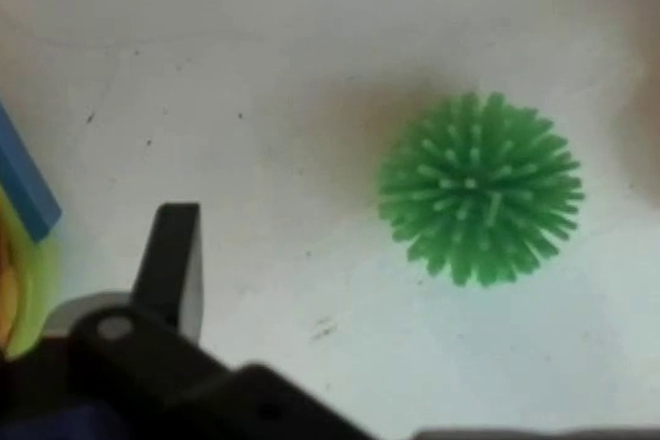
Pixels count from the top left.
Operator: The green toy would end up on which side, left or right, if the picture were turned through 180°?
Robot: Left.
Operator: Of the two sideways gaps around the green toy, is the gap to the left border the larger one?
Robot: Yes.
